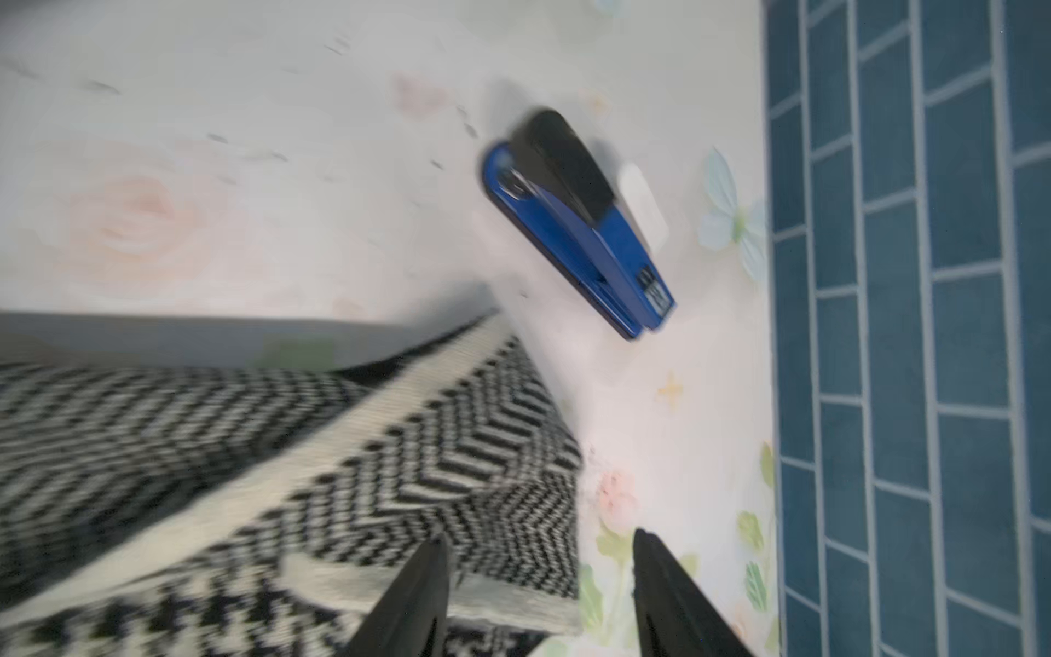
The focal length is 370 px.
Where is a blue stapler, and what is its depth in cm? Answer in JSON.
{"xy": [581, 222], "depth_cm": 20.9}
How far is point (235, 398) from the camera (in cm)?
15.8
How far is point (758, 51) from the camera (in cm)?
34.9
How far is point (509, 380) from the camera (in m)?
0.190
